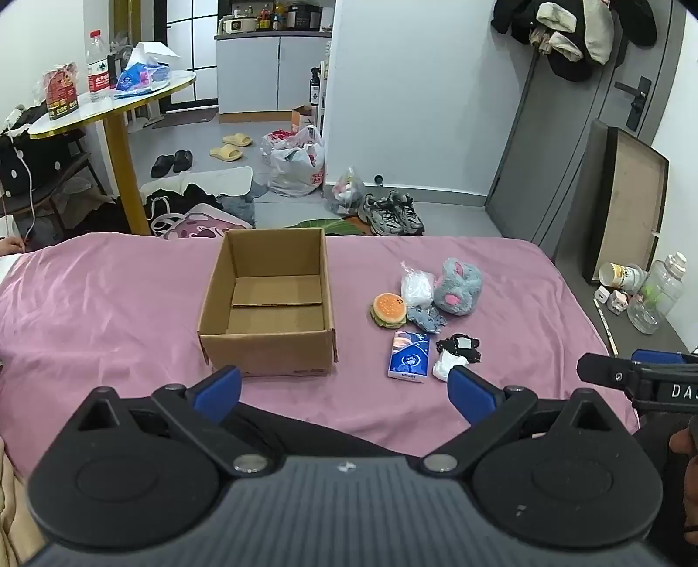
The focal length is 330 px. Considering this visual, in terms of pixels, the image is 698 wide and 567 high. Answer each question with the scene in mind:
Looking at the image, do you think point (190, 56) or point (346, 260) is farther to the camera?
point (190, 56)

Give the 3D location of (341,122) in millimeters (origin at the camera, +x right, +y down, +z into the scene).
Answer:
(-16, -764, 1323)

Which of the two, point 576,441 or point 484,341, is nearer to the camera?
point 576,441

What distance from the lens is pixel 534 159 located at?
1.225 m

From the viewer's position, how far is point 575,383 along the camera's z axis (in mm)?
418

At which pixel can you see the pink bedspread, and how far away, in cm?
(109, 305), 44.9 cm

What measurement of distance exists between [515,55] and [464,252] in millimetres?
1225

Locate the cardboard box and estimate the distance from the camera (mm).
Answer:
(267,305), 483 mm

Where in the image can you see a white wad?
(446, 364)

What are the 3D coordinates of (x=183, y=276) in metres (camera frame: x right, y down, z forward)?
(-0.282, -0.027, 0.517)

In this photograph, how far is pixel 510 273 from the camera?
584 millimetres

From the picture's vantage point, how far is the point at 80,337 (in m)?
0.398

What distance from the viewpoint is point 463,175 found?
154.9 centimetres

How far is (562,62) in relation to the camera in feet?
2.530

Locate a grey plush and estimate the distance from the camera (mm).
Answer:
(458, 285), 478 mm

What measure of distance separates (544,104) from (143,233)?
69.46 inches

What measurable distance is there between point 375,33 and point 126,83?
97.5 centimetres

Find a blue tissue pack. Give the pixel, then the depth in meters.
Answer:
(409, 357), 0.423 meters

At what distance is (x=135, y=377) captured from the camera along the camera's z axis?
36.6 cm

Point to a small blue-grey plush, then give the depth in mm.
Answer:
(425, 318), 479 mm

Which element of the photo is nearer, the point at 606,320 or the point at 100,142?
the point at 606,320

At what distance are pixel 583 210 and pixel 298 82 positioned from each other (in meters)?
2.242

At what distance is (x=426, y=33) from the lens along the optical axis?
100.6cm
